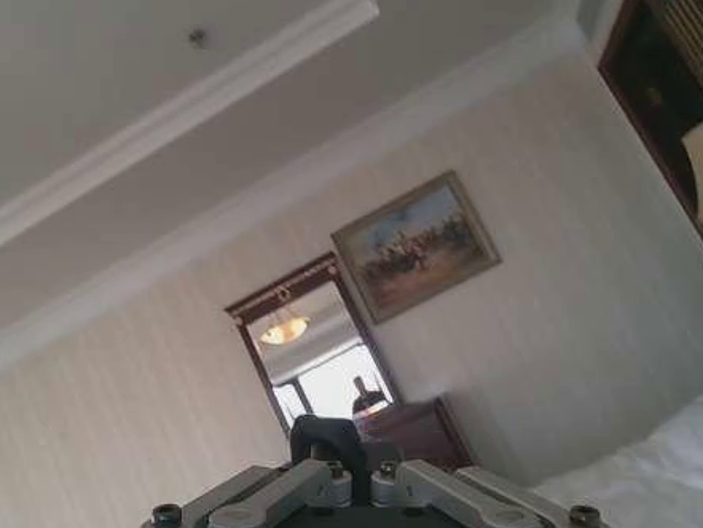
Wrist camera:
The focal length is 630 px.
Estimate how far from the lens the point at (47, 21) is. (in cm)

214.1 cm

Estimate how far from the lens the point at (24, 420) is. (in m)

3.913 m

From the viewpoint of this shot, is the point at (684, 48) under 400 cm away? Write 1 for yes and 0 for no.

1

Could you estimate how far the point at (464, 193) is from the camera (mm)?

3579 mm

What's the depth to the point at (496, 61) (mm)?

3655 mm

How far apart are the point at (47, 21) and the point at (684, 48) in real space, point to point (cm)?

239.2 cm

